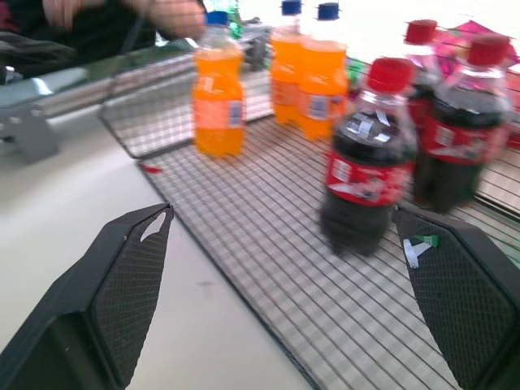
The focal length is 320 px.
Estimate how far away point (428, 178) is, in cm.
29.4
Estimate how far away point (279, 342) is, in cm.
22.4
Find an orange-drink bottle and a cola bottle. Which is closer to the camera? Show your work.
Orange-drink bottle: pixel (323, 83), depth ~ 38.2 cm
Cola bottle: pixel (466, 133), depth ~ 25.4 cm
Compare the depths: 25.4 < 38.2
Closer: cola bottle
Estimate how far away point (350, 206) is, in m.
0.241
